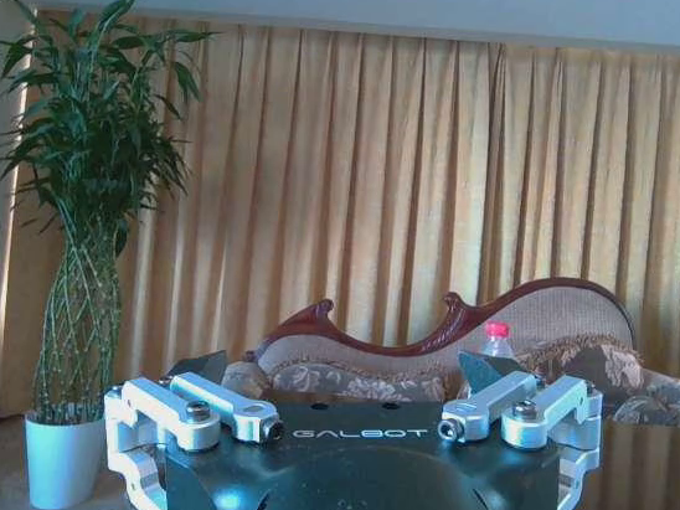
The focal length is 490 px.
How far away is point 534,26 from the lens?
2.43 m

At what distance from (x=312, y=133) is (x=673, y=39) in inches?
73.79

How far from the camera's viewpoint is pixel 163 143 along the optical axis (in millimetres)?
2129

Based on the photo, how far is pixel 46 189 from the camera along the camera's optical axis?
1960mm

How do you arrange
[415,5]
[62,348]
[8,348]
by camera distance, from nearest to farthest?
1. [62,348]
2. [415,5]
3. [8,348]

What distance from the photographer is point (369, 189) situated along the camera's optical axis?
2.73 meters

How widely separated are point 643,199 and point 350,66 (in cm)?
179.5

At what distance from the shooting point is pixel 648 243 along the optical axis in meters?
2.79

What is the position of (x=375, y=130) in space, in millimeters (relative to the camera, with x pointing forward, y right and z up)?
(2732, 196, 694)

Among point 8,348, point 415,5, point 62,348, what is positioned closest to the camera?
point 62,348

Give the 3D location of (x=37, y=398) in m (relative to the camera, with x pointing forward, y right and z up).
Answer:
(1.925, -1.222, -0.583)

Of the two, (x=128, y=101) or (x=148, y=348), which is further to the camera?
(x=148, y=348)

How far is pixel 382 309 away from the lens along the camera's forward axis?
2.73 metres

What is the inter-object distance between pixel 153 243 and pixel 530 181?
7.040ft

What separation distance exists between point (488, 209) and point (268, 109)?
1346mm

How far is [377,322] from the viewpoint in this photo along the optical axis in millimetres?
2728

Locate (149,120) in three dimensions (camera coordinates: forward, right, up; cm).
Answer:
(216.0, -86.1, 60.6)

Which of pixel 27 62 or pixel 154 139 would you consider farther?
pixel 27 62

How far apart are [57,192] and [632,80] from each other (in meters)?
3.01

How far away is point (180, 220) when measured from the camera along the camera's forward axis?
2718mm

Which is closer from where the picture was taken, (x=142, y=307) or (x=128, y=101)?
(x=128, y=101)

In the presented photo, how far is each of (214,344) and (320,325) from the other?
78.5 centimetres

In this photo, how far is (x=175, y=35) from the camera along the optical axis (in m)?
2.12
